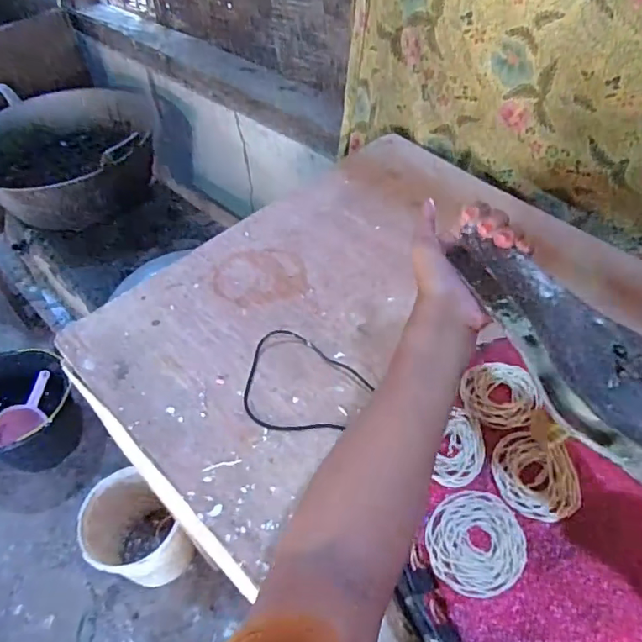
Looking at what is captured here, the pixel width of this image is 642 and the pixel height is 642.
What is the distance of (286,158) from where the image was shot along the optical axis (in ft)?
4.167

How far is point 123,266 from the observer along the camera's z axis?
1.281 m

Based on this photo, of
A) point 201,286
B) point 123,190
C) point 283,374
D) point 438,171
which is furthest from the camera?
point 123,190

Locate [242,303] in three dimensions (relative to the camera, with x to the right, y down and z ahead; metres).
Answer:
(-0.105, -0.024, 0.695)

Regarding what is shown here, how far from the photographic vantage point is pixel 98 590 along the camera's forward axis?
4.572 feet

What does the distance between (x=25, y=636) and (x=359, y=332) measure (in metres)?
1.325

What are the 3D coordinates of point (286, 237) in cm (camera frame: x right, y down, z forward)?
(-5.1, -12.4, 75.9)

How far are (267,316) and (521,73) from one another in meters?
0.524

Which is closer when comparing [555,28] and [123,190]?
[555,28]

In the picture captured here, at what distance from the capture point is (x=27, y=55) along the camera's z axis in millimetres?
1601

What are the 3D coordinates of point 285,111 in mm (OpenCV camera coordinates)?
(-86, -507, 1236)

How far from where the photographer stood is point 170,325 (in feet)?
2.225

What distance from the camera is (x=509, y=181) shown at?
34.55 inches

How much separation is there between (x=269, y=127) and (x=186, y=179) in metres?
0.602

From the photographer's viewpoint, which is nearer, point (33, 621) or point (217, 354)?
point (217, 354)

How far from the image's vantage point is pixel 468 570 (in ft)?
1.358

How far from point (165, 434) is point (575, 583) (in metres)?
0.416

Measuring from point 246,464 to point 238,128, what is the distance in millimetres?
1055

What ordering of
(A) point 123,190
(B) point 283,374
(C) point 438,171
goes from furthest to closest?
(A) point 123,190
(C) point 438,171
(B) point 283,374

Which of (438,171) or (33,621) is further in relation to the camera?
(33,621)

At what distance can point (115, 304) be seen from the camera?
2.313 feet

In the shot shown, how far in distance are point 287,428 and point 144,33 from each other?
1.436 metres

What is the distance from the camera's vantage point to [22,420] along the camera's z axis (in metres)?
1.568
